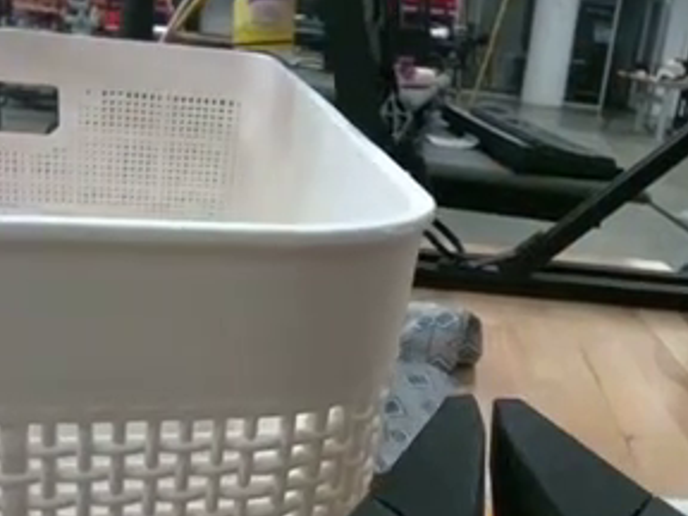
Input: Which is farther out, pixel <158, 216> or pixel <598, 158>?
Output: Pixel <598, 158>
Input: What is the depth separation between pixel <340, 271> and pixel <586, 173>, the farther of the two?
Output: About 90.8 cm
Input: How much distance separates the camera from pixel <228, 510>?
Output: About 12.0 cm
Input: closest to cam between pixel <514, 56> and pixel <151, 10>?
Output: Pixel <151, 10>
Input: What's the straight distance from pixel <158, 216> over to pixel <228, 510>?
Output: About 34.0 cm
